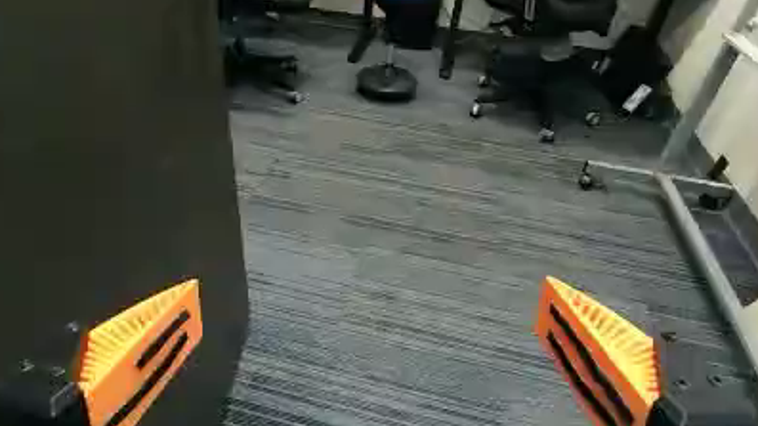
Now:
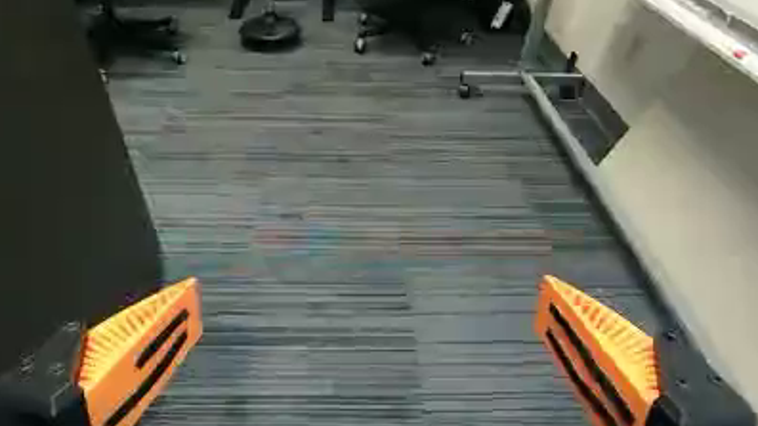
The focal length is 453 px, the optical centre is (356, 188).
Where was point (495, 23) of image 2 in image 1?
[627, 106]
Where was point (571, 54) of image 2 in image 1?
[720, 158]
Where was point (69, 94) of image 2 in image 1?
[204, 182]
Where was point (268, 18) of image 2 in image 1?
[387, 69]
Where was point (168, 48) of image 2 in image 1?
[286, 87]
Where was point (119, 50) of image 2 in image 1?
[240, 81]
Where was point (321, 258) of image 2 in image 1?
[409, 356]
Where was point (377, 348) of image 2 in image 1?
out of view
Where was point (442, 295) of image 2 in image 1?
out of view
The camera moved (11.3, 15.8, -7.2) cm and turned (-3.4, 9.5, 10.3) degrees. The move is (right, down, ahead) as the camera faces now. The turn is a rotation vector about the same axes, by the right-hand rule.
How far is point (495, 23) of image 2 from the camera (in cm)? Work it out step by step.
Match in image 1: (627, 106)
Lens distortion: small
With the camera's turn undone = (627, 106) rotated by (3.4, -9.5, -10.3) degrees = (517, 47)
Shift in y = 47 − 23 = 24 px
Pixels from centre = 47 − 188 = -141 px
Depth = (focal length × move down − pixels from centre × move ahead) ÷ shift = (453 × 15.8 − (-141) × (-7.2)) ÷ 24 = (7157.4 − 1015.2) ÷ 24 = 6142.2 ÷ 24 = 255.9 cm
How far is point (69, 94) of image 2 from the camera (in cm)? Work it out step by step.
Match in image 1: (204, 182)
Lens distortion: small
With the camera's turn undone = (204, 182) rotated by (3.4, -9.5, -10.3) degrees = (114, 190)
Shift in y = 190 − 94 = 96 px
Pixels from centre = 190 − 188 = 2 px
Depth = (focal length × move down − pixels from centre × move ahead) ÷ shift = (453 × 15.8 − 2 × (-7.2)) ÷ 96 = (7157.4 − (-14.4)) ÷ 96 = 7171.8 ÷ 96 = 74.7 cm
